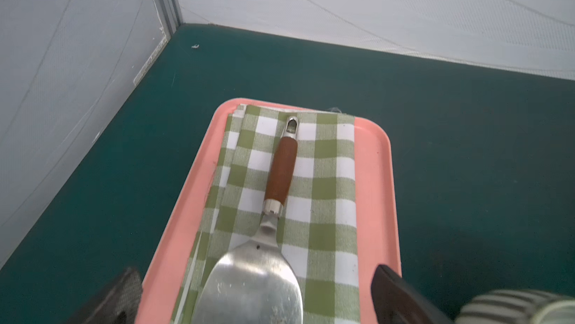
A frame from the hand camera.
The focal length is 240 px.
**Question:** What is the current distance between the fingertips and the checked cloth at (317, 222) in mm? A rough figure will do. Return JSON.
**Answer:** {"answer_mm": 144}

**Question:** Give the along-axis distance from the fingertip plane to the pink tray at (376, 205). (in mm) A rough figure will do. Return JSON.
**Answer:** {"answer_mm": 135}

**Question:** Is the pink tray at (376, 205) left or right of the robot hand? Return JSON.
**Answer:** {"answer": "right"}

